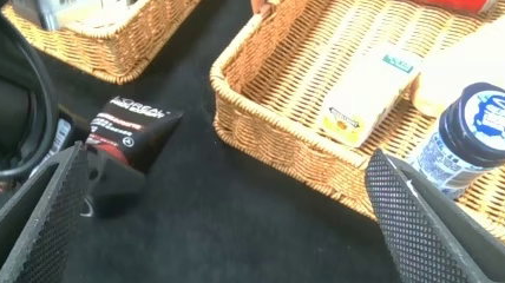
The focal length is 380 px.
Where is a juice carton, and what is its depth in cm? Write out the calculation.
Position in the image: (366, 92)
Edge pixels: (345, 73), (389, 109)
Size in pixels = √((389 − 345)² + (109 − 73)²) = 57 px
Real size ≈ 4.4 cm
Depth = focal length × real size / size in pixels = 380 × 4.4 / 57 = 29.3 cm
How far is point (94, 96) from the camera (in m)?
0.38
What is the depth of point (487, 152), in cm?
23.0
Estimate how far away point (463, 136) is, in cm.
23.3
